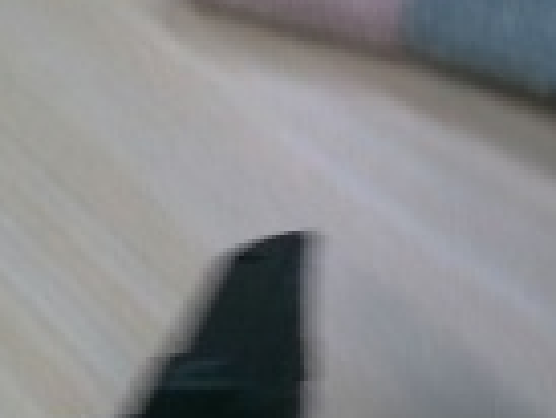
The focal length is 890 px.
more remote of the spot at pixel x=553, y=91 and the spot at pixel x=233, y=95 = spot at pixel x=233, y=95
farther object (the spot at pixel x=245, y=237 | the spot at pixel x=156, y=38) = spot at pixel x=156, y=38
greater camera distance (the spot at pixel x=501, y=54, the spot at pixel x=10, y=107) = spot at pixel x=10, y=107
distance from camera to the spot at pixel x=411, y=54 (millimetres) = 163
